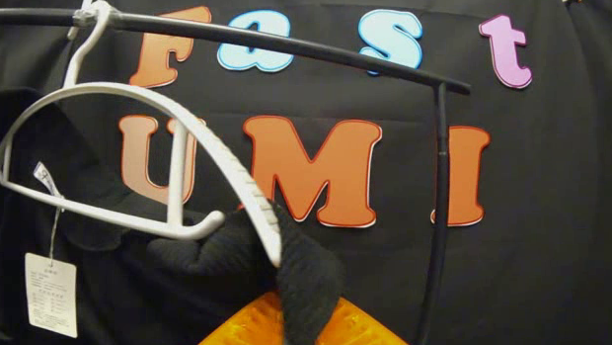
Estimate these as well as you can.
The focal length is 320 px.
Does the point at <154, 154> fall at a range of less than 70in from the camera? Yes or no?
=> yes
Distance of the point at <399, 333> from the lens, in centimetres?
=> 77.3cm
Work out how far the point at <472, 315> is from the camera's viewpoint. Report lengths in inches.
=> 29.9in
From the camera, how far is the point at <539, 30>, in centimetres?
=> 72.9cm
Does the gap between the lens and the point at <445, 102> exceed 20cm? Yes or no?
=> yes
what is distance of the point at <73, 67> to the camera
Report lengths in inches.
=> 7.8in
